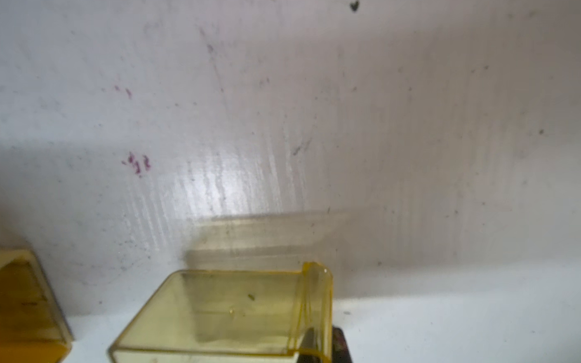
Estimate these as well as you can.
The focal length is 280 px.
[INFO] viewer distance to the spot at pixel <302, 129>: 3.5 in.
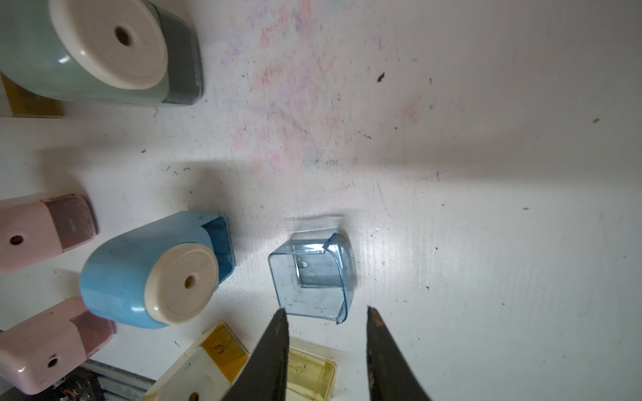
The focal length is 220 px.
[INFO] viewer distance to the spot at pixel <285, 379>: 3.5 in.
